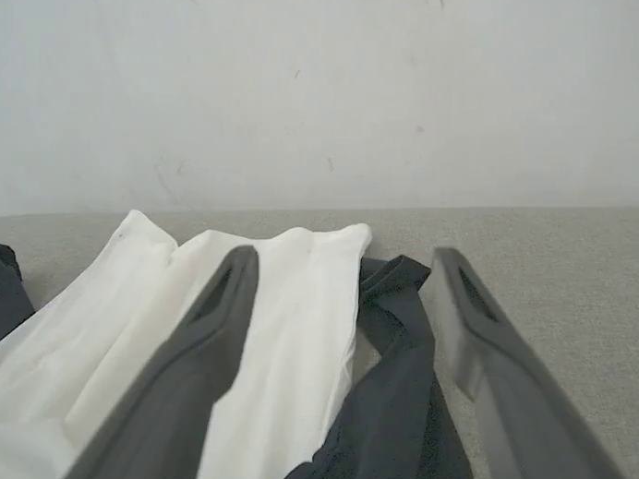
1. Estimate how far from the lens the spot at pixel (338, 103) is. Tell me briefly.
Roughly 57.4 cm from the viewpoint.
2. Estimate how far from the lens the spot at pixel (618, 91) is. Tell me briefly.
Roughly 50.0 cm from the viewpoint.
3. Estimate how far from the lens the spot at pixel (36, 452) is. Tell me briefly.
Roughly 28.4 cm from the viewpoint.
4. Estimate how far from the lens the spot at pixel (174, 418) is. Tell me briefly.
Roughly 7.2 cm from the viewpoint.
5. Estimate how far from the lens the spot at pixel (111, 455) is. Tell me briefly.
Roughly 6.5 cm from the viewpoint.
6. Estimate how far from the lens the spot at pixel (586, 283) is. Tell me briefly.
Roughly 34.8 cm from the viewpoint.
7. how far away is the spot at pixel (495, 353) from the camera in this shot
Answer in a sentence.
The spot at pixel (495, 353) sits about 7.8 cm away.
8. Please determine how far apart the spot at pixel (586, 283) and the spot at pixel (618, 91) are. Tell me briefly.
approx 29.4 cm
